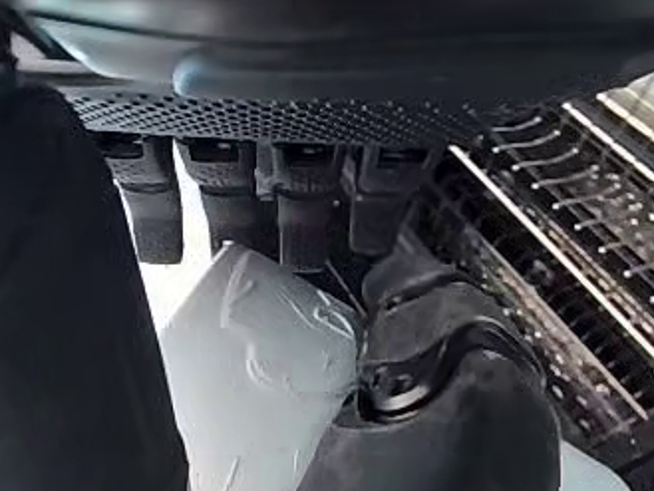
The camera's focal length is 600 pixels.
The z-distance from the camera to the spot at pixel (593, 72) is 0.07 m.
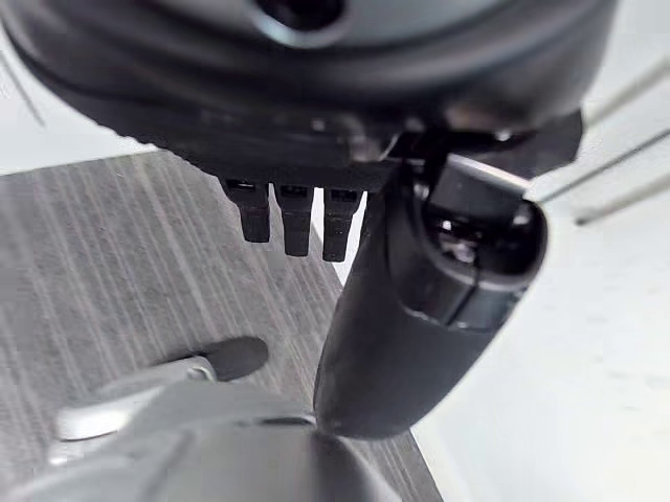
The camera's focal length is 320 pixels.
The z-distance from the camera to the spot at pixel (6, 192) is 0.53 m.
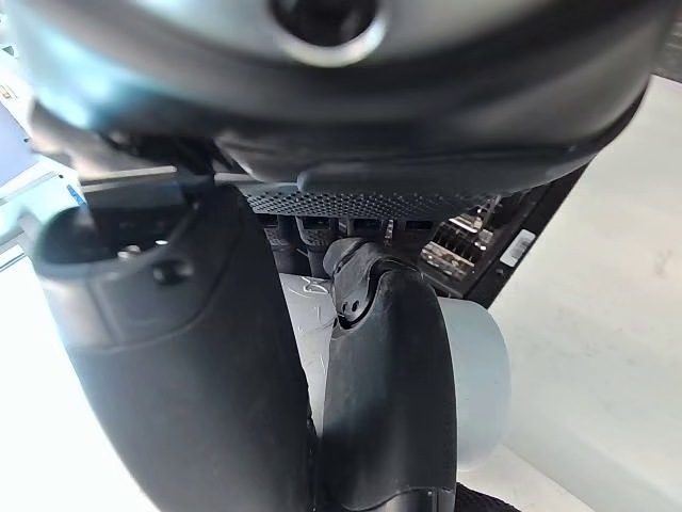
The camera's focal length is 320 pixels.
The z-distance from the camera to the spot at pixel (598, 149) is 0.06 m.
